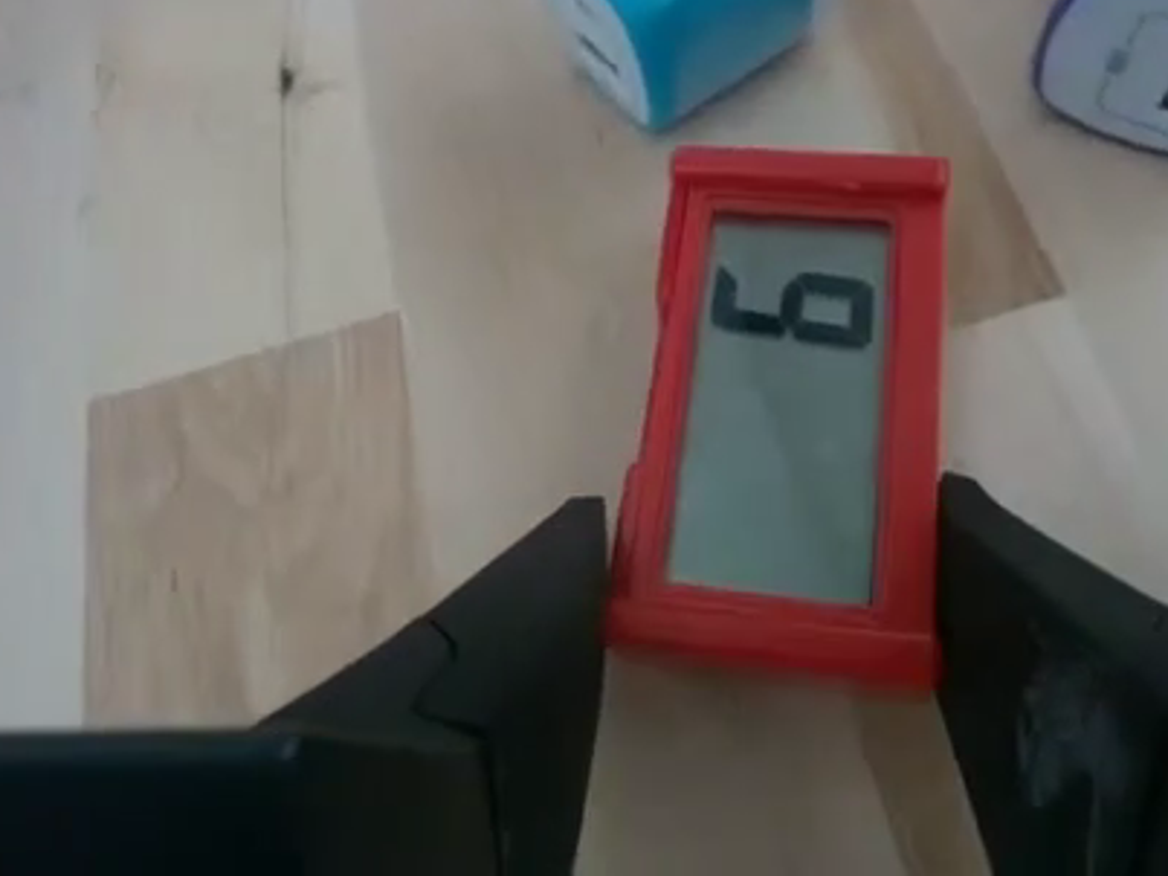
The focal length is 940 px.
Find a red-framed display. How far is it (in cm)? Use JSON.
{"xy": [783, 422], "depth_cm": 9.9}
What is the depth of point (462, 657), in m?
0.067
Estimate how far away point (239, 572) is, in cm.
10.8
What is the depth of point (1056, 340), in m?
0.106
